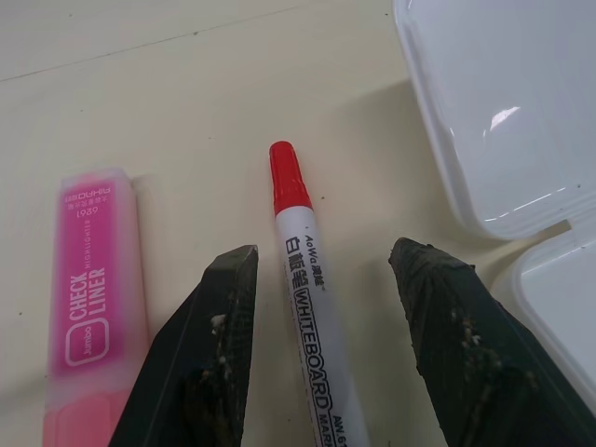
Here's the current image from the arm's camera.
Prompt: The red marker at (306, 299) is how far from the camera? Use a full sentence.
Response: From where the picture was taken, the red marker at (306, 299) is about 0.107 m away.

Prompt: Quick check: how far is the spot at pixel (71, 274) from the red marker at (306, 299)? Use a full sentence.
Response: The Euclidean distance from the spot at pixel (71, 274) to the red marker at (306, 299) measures 0.072 m.

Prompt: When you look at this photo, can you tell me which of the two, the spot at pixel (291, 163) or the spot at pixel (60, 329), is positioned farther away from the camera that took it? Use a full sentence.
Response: In this photo, of the spot at pixel (291, 163) and the spot at pixel (60, 329), the more distant one is the spot at pixel (291, 163).

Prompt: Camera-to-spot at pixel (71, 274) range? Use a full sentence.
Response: The camera sees the spot at pixel (71, 274) at a depth of 0.111 m.

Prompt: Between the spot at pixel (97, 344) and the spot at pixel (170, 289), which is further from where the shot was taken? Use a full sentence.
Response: Between the spot at pixel (170, 289) and the spot at pixel (97, 344), the object deeper in the scene is the spot at pixel (170, 289).

